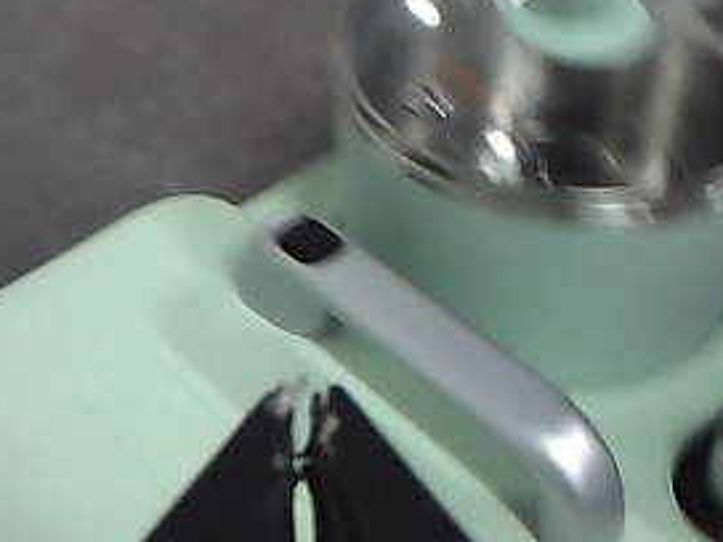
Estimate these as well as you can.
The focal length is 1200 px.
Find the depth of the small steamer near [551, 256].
37.8 centimetres

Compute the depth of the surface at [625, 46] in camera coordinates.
39.6 centimetres

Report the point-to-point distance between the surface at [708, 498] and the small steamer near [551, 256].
9.0 centimetres

